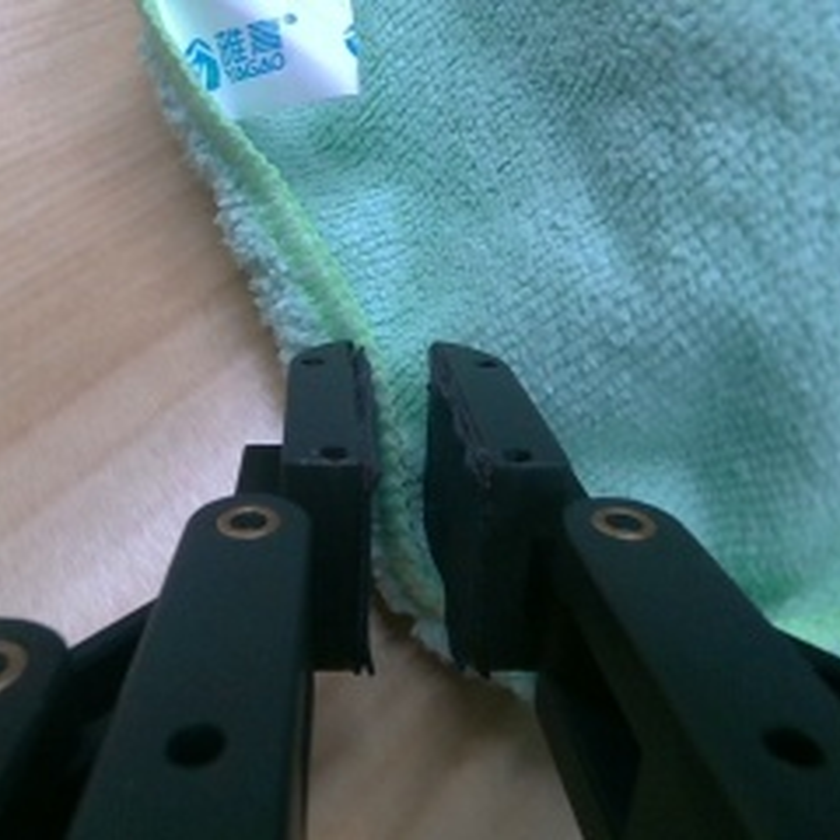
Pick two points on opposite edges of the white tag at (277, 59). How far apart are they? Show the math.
Real span ≈ 3.0 cm
Edges: (183, 59), (355, 59)
Span in the image = 355 - 183 = 172 px
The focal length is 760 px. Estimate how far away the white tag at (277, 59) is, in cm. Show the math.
Depth = focal length * real span / span in the image = 760 * 3.0 / 172 = 13.3 cm
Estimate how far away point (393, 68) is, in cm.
12.0
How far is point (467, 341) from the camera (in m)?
0.11
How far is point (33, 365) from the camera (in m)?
0.12
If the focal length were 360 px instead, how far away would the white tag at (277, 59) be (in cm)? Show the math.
Depth = focal length * real span / span in the image = 360 * 3.0 / 172 = 6.3 cm
